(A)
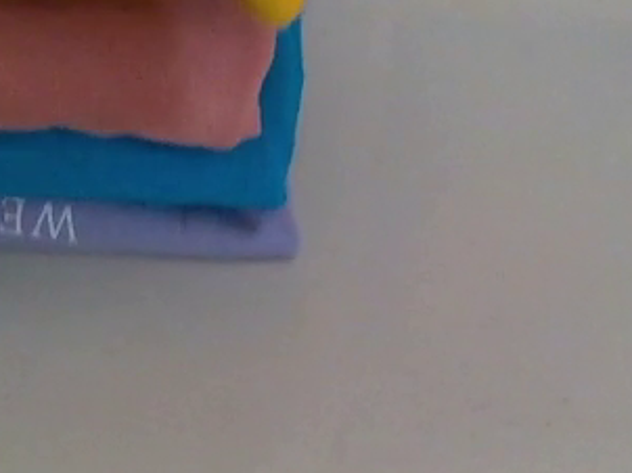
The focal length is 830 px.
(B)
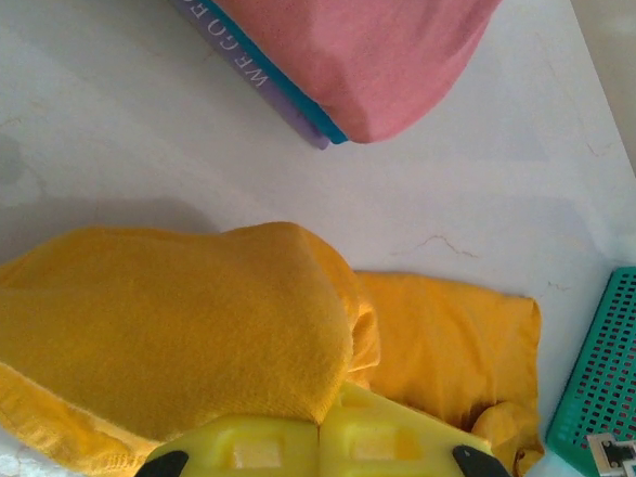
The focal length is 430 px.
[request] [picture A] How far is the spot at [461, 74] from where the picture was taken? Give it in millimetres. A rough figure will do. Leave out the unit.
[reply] 279
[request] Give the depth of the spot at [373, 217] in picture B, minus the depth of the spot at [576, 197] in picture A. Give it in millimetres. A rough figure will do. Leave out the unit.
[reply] 62
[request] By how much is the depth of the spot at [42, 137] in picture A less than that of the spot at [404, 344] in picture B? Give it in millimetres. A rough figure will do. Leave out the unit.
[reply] 141
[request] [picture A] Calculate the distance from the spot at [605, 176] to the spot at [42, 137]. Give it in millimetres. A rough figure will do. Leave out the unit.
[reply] 159
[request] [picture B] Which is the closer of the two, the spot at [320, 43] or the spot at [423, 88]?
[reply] spot at [320, 43]
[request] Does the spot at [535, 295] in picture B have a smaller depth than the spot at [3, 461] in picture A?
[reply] No.
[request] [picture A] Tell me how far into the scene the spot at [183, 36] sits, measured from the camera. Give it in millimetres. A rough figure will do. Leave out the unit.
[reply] 165
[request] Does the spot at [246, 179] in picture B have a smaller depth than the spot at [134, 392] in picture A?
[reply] No.
